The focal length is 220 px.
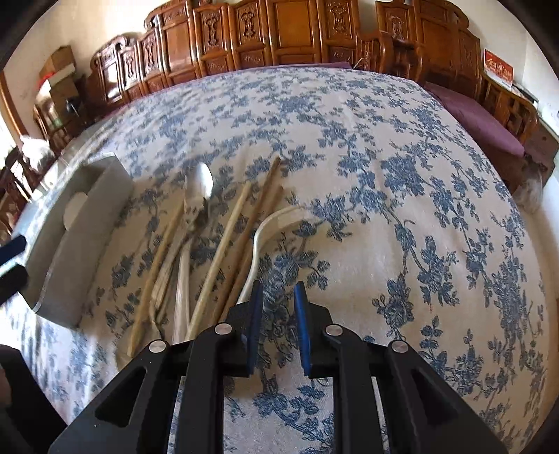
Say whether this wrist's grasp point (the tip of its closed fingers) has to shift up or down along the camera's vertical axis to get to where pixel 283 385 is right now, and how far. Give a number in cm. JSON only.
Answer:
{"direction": "down", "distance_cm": 5.3}

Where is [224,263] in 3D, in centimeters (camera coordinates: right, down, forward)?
(-4.1, 2.1, 15.8)

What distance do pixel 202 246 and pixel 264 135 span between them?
0.537ft

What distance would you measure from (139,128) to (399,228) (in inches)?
19.91

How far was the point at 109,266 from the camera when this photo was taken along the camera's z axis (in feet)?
0.550

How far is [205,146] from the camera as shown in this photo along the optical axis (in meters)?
0.255

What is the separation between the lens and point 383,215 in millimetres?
164

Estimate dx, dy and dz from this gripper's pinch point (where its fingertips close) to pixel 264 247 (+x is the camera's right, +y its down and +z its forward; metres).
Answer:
(-0.012, -0.028, 0.032)

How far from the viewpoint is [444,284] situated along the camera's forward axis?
0.124 meters

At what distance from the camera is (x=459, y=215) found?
0.507ft

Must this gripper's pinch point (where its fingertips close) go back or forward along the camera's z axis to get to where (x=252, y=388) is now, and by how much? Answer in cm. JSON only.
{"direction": "back", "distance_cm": 2.3}

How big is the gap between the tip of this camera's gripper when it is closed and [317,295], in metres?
0.026

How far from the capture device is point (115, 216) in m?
0.197

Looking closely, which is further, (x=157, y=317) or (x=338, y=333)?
(x=157, y=317)

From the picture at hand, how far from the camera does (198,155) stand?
0.244 metres

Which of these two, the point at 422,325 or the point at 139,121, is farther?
the point at 139,121

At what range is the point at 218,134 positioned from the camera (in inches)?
10.54

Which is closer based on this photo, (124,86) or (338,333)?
(338,333)

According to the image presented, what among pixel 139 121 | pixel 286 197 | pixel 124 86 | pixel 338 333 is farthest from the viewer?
pixel 124 86

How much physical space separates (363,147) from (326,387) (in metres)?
0.234

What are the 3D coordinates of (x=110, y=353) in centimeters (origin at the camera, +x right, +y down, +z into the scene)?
(-14.2, 10.0, 11.9)

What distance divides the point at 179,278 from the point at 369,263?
142 millimetres

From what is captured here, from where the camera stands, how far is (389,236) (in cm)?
15.3

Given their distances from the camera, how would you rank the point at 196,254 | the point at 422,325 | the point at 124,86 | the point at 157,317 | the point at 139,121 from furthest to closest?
1. the point at 124,86
2. the point at 139,121
3. the point at 196,254
4. the point at 157,317
5. the point at 422,325

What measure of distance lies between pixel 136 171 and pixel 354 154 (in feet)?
0.957

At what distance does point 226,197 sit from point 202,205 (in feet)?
0.084

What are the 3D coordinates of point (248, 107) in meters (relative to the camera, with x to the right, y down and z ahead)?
(-0.049, -0.213, 0.311)
